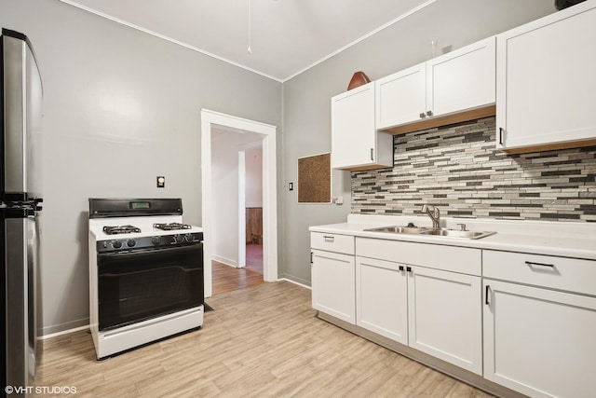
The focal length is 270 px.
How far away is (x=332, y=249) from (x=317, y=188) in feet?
3.72

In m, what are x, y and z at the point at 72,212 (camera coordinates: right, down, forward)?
(-1.95, 0.11, 2.32)

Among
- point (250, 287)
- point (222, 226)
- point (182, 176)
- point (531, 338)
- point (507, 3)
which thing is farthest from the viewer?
point (222, 226)

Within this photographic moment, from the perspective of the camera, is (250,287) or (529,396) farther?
(250,287)

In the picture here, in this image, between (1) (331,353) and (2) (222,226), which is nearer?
(1) (331,353)

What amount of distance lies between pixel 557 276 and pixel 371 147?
1524mm

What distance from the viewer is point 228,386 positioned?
1.64 meters

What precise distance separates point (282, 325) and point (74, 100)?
2.70 metres

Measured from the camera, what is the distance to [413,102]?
2123 millimetres

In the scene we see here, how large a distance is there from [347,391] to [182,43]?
3.51 meters

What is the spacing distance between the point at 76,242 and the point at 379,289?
2590 millimetres

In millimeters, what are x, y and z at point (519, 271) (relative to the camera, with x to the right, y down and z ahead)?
(1158, 380, 1402)

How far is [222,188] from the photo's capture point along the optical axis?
16.0 ft

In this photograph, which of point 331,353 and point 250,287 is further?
point 250,287

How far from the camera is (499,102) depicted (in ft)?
5.63

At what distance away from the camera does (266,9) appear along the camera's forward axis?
2.41 meters

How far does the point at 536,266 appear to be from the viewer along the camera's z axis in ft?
4.43

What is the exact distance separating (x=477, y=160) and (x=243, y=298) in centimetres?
269

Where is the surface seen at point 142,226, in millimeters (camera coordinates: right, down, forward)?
(-1478, 256, 2537)

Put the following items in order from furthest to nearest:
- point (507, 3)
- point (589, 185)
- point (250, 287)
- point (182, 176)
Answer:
point (250, 287)
point (182, 176)
point (507, 3)
point (589, 185)

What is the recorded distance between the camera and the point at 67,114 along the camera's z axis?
229 centimetres

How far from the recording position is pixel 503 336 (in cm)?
146

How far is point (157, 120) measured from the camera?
2773 mm
